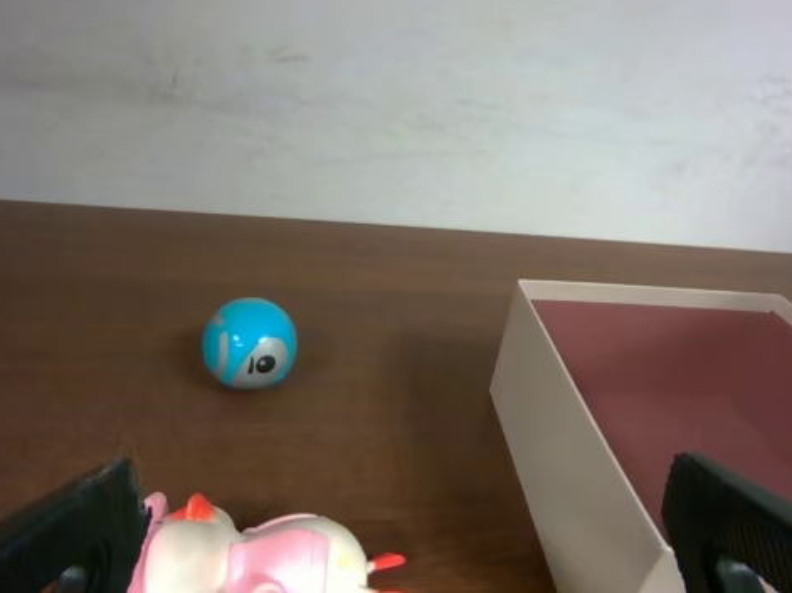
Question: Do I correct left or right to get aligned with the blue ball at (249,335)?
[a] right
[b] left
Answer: b

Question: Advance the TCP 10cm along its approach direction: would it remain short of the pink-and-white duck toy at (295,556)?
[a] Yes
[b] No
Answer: b

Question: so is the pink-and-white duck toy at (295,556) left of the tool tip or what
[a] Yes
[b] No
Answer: a

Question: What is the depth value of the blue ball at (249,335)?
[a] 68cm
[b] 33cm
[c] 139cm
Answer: b

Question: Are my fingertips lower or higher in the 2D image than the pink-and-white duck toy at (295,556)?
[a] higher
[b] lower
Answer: a

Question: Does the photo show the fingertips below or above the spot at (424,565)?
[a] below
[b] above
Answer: b

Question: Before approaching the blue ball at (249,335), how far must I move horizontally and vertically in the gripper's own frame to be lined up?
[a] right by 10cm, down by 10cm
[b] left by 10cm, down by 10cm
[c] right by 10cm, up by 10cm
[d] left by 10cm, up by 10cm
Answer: b

